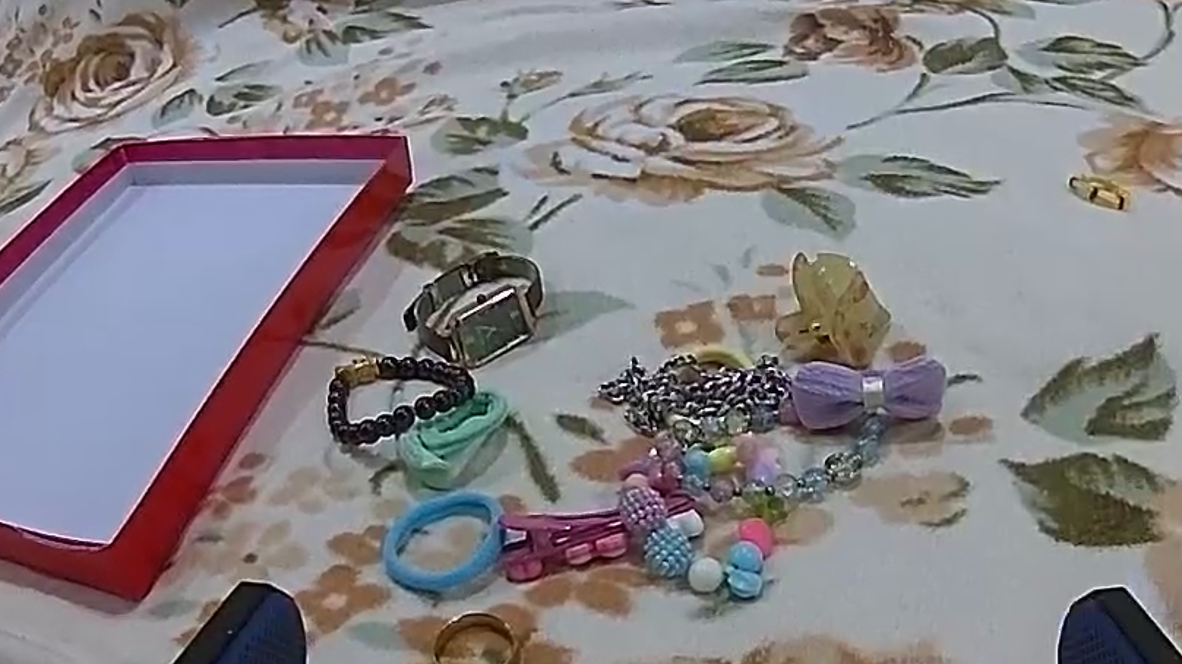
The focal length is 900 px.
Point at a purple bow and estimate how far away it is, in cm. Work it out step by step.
Location: (825, 391)
Endpoints: (791, 396), (944, 390)
Size in the image = √((944 - 791)² + (396 - 390)²) = 153 px
True size ≈ 5.0 cm
Distance from the camera = focal length × true size / size in the image = 900 × 5.0 / 153 = 29.4 cm
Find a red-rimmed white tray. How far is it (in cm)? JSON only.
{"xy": [87, 385], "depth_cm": 34.9}
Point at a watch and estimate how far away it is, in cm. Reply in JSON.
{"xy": [477, 312], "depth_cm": 36.6}
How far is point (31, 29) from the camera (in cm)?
66.0
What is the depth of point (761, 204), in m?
0.405
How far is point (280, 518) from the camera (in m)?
0.277
